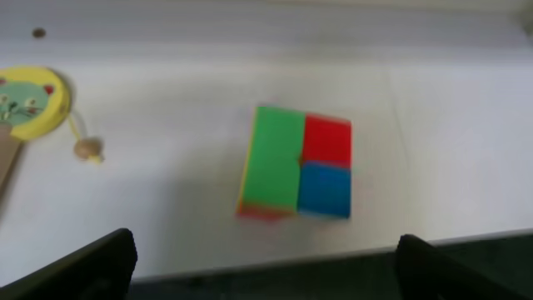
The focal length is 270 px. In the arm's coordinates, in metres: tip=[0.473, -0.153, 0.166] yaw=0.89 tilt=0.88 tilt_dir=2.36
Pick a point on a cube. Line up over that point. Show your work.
Cube: pixel (299, 163)
Going straight down, the gripper lands at: (251, 245)
Gap right in the image ≈ 0.016 m
Gap up in the image ≈ 0.033 m
Image right, in the arm's axes = (cos(yaw), sin(yaw)) = (cos(0.89), sin(0.89)) = (0.629, 0.777)
Image up, in the arm's axes = (-sin(yaw), cos(yaw)) = (-0.777, 0.629)
Move = gap right * image right + gap up * image up = 0.016 * (0.629, 0.777) + 0.033 * (-0.777, 0.629) = (-0.016, 0.033) m
New position = tip + move = (0.473, -0.153) + (-0.016, 0.033) = (0.457, -0.120) m
Distance to move = sqrt((-0.016)^2 + 0.033^2) = 0.037 m
Lined up before the move (within 0.02 m)? 0.037 >= 0.02, so no
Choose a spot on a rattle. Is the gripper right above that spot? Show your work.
Rattle: pixel (29, 103)
Going straight down, the gripper lands at: (251, 245)
Gap right in the image ≈ -0.135 m
Gap up in the image ≈ 0.072 m
Image right, in the arm's axes = (cos(yaw), sin(yaw)) = (cos(0.89), sin(0.89)) = (0.629, 0.777)
Image up, in the arm's axes = (-sin(yaw), cos(yaw)) = (-0.777, 0.629)
Move = gap right * image right + gap up * image up = -0.135 * (0.629, 0.777) + 0.072 * (-0.777, 0.629) = (-0.141, -0.060) m
New position = tip + move = (0.473, -0.153) + (-0.141, -0.060) = (0.332, -0.213) m
Distance to move = sqrt((-0.141)^2 + (-0.060)^2) = 0.153 m
Lined up (within 0.02 m)? 0.153 >= 0.02, so no
